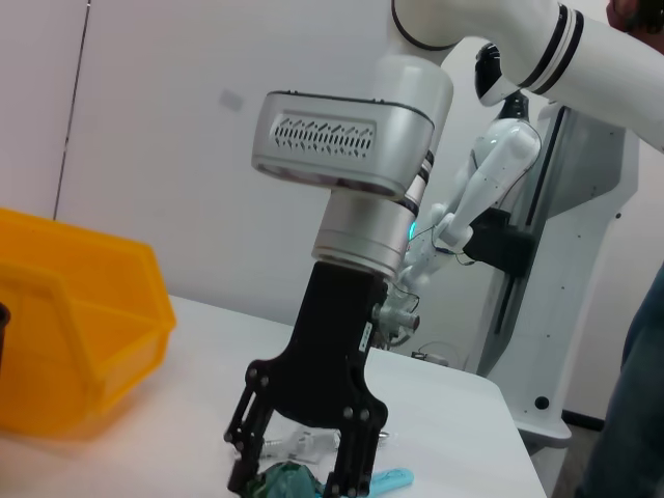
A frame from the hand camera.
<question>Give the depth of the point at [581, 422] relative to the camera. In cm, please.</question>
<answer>approx. 298.3 centimetres</answer>
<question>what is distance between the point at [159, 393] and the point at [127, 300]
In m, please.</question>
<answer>approx. 0.084 metres</answer>
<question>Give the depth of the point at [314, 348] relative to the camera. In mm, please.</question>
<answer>approx. 360 millimetres</answer>
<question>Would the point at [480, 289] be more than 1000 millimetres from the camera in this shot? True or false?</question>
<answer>true</answer>
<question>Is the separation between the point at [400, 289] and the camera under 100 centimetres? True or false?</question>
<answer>false</answer>
